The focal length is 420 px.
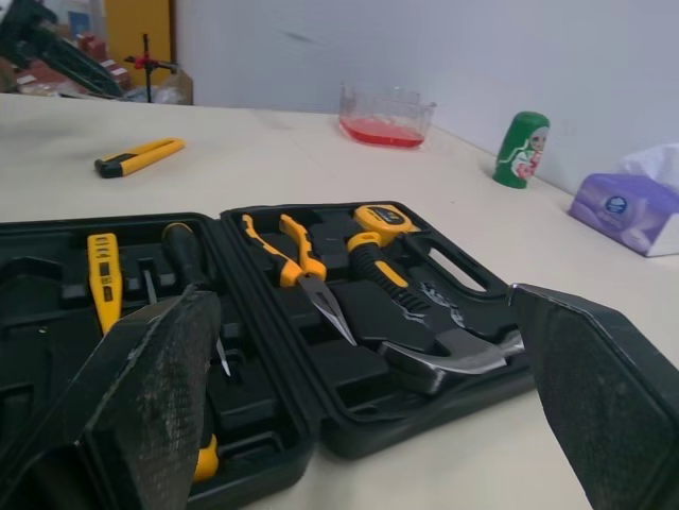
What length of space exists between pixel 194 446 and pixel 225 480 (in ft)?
0.326

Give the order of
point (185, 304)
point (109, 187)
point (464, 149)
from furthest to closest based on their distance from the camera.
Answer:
point (464, 149)
point (109, 187)
point (185, 304)

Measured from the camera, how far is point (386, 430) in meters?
0.195

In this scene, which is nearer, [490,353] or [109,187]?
[490,353]

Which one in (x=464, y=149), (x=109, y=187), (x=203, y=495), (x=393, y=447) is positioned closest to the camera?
(x=203, y=495)

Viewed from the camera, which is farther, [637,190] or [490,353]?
[637,190]

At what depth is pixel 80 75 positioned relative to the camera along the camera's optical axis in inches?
17.50

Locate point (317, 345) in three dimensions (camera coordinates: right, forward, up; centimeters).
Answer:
(-1.2, 23.5, -5.0)

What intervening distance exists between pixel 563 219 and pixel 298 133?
432 mm

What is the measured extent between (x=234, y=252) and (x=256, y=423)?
0.455ft

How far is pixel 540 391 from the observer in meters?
0.088

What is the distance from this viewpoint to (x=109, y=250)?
0.942 feet

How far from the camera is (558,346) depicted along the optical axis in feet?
0.261

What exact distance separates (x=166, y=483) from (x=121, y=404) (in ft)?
0.062

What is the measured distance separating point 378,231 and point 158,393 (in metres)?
0.312

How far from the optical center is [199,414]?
83 mm

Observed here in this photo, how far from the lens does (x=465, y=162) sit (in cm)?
72.7

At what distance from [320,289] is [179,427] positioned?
0.703ft

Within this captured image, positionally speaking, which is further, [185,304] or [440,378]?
[440,378]

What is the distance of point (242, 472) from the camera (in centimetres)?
16.6

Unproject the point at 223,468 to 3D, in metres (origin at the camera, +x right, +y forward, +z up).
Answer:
(-0.050, 0.178, -0.091)

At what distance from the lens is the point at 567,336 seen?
0.076 metres

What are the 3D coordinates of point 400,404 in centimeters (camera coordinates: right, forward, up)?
(3.3, 22.1, -7.8)
